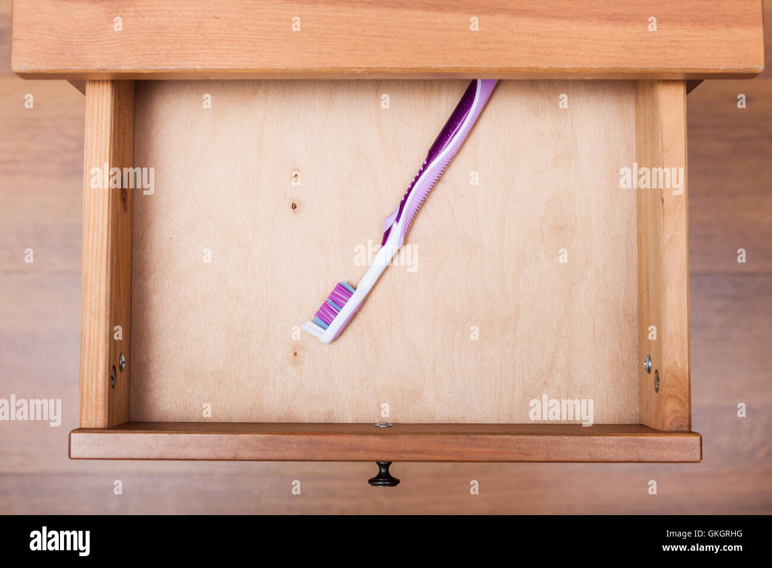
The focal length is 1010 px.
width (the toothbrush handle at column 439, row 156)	1.1 centimeters.
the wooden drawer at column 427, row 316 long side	30.7 centimeters.
